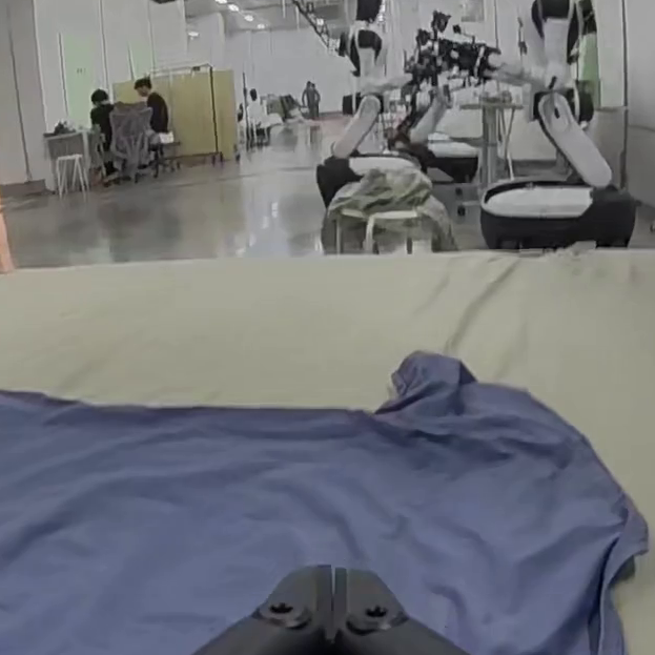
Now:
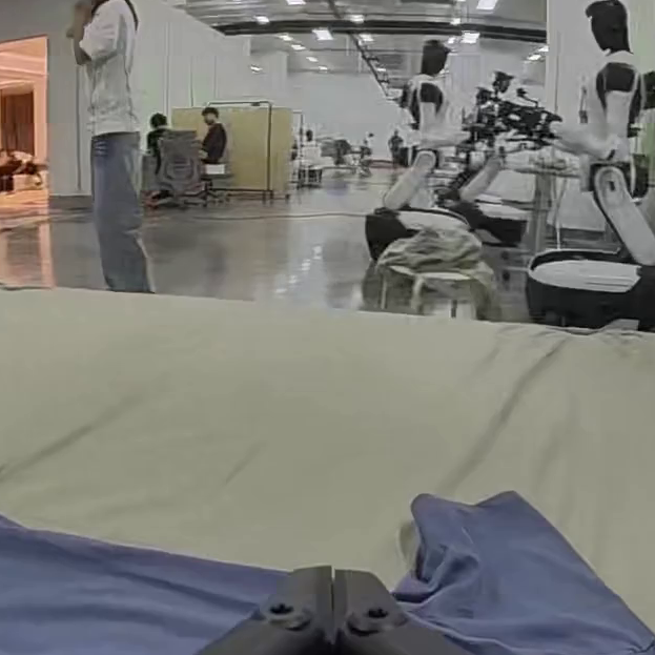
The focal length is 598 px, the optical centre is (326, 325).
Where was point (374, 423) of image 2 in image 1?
[334, 357]
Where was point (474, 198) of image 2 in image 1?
[423, 138]
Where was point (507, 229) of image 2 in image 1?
[459, 166]
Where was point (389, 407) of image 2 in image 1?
[347, 341]
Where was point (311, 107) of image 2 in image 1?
[252, 66]
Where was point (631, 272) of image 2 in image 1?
[583, 196]
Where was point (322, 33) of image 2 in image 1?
out of view
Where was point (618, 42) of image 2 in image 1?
out of view
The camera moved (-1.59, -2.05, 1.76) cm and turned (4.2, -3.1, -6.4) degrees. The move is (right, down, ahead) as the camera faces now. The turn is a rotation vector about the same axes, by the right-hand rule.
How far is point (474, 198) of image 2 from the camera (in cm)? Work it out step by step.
Match in image 1: (423, 138)
Lens distortion: too large to triangulate
Depth by eye ≈ 524.6 cm
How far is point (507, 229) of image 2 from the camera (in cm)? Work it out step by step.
Match in image 1: (459, 166)
Lens distortion: small
With the camera's turn undone = (459, 166) rotated by (-4.2, 3.1, 6.4) degrees = (506, 228)
Disparity in x = 506 - 507 = -1 px, too small to triangulate
Depth by eye ≈ 491.9 cm
